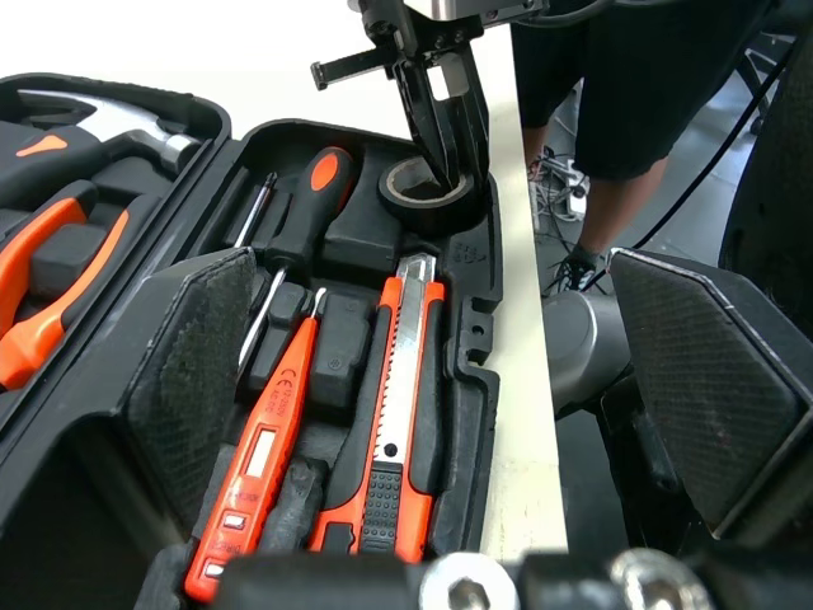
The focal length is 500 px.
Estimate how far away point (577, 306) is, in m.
0.38
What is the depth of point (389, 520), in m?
0.17
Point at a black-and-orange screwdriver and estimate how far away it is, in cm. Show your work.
Position in the image: (249, 489)
Endpoints: (242, 437), (289, 456)
Span in the image = √((289 - 242)² + (456 - 437)²) = 51 px
Actual span ≈ 1.8 cm
Depth = focal length · actual span / span in the image = 500 · 1.8 / 51 = 17.6 cm
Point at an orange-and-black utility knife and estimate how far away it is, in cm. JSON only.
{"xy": [379, 494], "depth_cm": 17.1}
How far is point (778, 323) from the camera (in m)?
0.07
